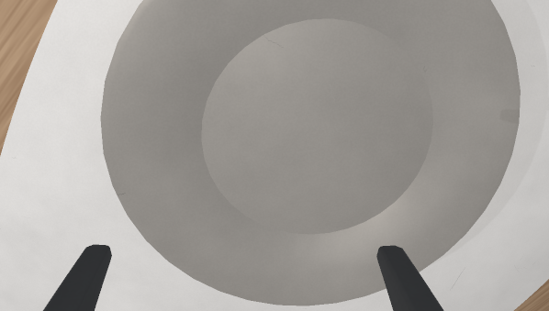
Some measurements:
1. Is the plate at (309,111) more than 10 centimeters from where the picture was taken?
yes
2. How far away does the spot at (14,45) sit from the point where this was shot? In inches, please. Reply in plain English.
The estimated depth of the spot at (14,45) from the camera is 5.3 inches.
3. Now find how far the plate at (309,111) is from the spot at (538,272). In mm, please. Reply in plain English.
Measured point to point, the spot at (538,272) and the plate at (309,111) are 210 millimeters apart.
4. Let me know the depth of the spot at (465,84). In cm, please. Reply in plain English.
In camera coordinates, the spot at (465,84) has a depth of 14.5 centimeters.
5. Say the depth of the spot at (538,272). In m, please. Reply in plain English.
The depth of the spot at (538,272) is 0.222 meters.
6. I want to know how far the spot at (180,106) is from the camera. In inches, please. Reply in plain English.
The spot at (180,106) is at a depth of 5.7 inches.
